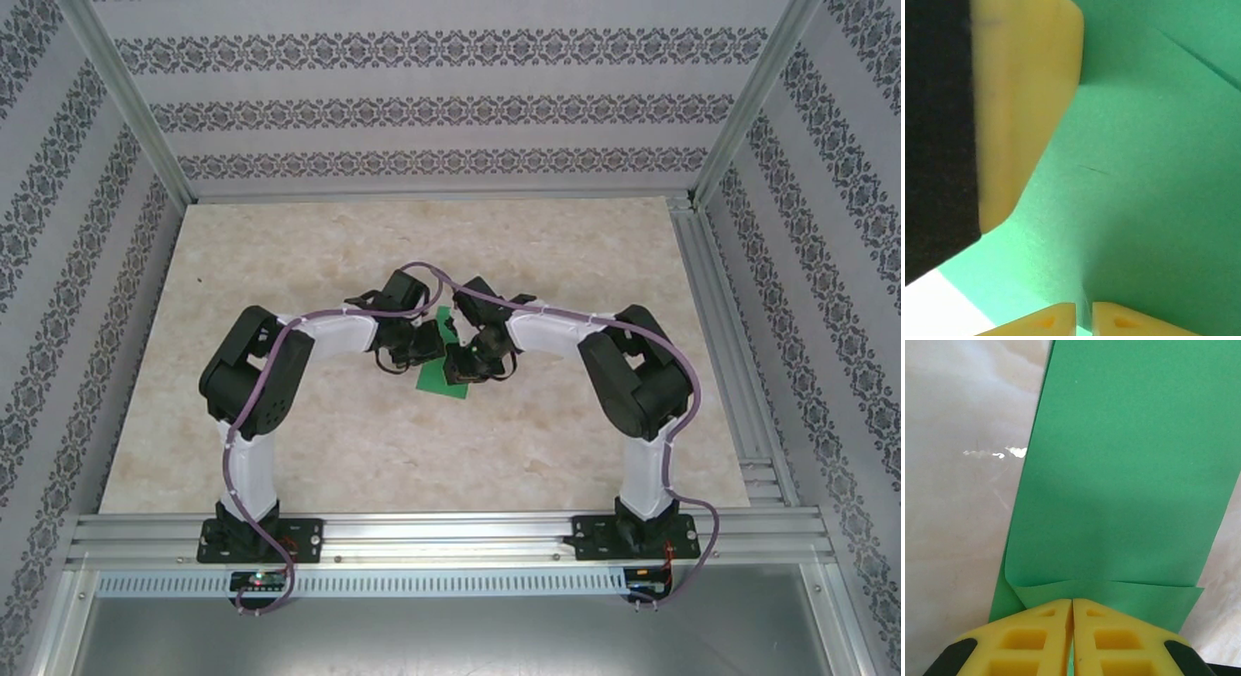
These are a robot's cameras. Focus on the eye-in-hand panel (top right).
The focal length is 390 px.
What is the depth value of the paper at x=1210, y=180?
7.0 centimeters.
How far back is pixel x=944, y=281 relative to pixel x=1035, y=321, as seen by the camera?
4.2 centimeters.
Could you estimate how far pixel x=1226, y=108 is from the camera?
6.6 centimeters.
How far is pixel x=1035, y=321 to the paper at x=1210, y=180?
4.5 centimeters.
